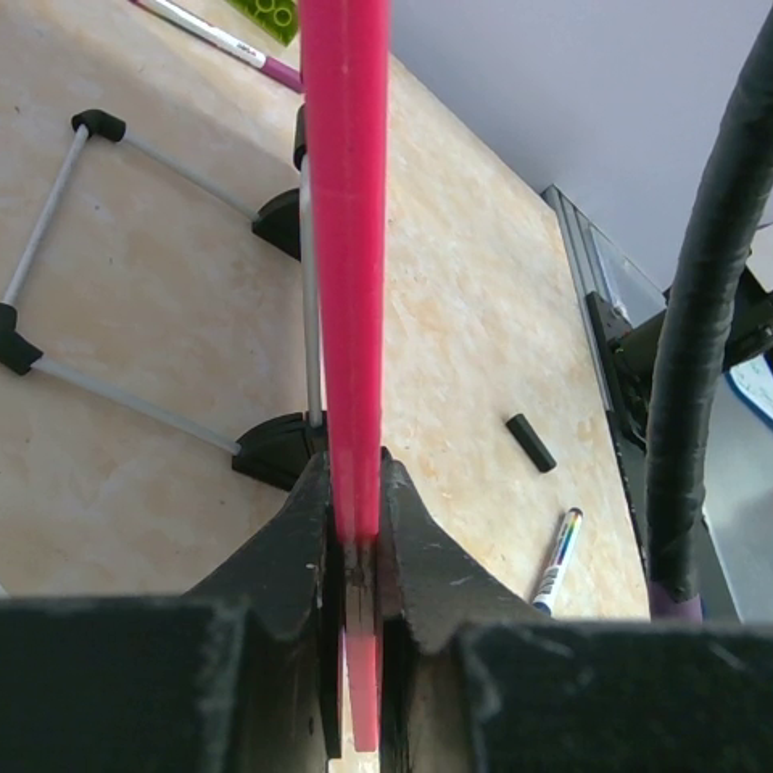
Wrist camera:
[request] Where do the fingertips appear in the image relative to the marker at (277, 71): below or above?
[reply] The fingertips appear below the marker at (277, 71) in the image.
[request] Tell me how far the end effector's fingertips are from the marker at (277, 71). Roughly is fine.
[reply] It measures 421 millimetres.
